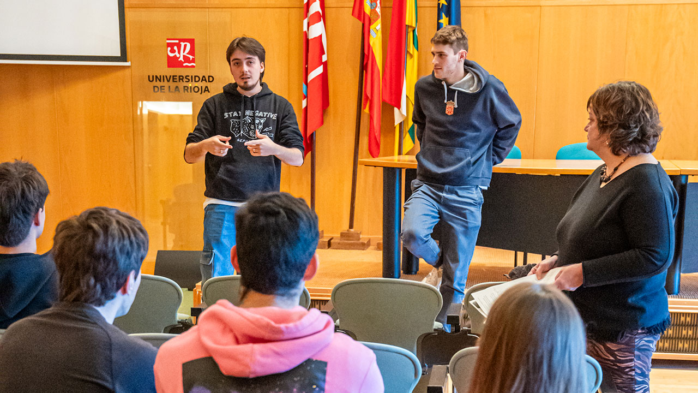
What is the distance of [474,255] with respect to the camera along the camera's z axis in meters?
4.90

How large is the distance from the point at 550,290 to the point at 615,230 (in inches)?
34.0

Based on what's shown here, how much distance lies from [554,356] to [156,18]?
5.25 meters

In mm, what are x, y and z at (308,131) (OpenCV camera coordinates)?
(-368, -598, 5211)

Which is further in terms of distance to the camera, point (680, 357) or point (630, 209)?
point (680, 357)

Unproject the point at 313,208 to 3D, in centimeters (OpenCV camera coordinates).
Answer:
(-33, 12, 534)

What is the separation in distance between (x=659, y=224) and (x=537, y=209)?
193 cm

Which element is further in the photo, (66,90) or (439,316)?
(66,90)

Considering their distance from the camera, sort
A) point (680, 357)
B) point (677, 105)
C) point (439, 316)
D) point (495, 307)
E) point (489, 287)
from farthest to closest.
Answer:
point (677, 105)
point (680, 357)
point (439, 316)
point (489, 287)
point (495, 307)

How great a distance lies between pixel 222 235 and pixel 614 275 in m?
1.98

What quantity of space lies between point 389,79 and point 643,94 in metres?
3.57

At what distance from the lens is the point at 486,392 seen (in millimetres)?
964

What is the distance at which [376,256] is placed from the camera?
4.89m

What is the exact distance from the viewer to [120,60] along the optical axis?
17.5 feet

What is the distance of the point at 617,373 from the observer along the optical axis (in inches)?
68.2

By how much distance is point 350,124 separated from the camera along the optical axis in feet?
17.9

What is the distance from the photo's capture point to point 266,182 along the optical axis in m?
3.04

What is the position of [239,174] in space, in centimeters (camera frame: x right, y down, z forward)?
(-58, -11, 300)

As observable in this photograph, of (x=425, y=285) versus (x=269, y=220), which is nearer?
(x=269, y=220)

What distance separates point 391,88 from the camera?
16.9 feet

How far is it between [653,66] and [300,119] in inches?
126

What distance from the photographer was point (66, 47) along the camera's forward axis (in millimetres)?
5289

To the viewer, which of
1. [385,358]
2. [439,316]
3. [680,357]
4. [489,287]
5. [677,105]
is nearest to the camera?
[385,358]
